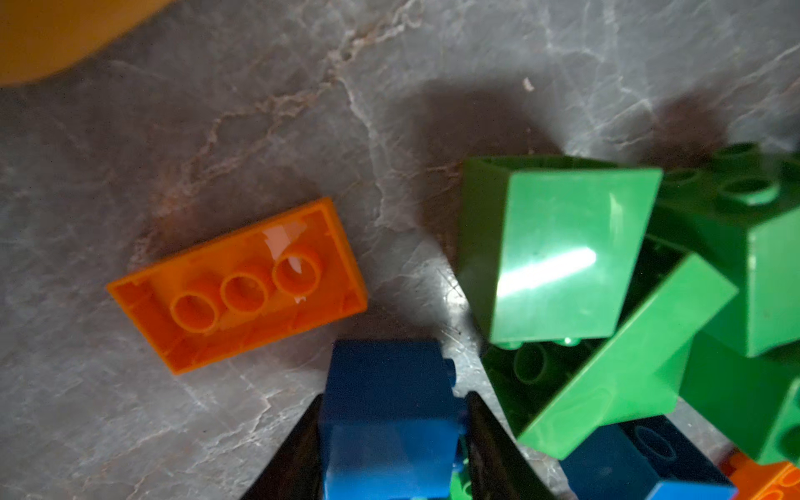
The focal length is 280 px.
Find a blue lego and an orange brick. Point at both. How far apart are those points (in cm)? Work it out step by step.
Blue lego: at (393, 415), depth ≈ 7.8 cm
Orange brick: at (265, 283), depth ≈ 8.0 cm
Difference in the image plane ≈ 5.0 cm
Depth difference = 8.0 − 7.8 = 0.2 cm
Distance = √(difference in the image plane² + depth difference²) = √(5.0² + 0.2²) = 5.0 cm
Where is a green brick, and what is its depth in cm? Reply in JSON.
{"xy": [568, 391], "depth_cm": 7.6}
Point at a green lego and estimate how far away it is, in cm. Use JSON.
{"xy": [554, 214], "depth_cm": 5.9}
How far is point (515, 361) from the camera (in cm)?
9.2
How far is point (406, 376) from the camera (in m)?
0.09
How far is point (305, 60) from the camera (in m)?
0.07
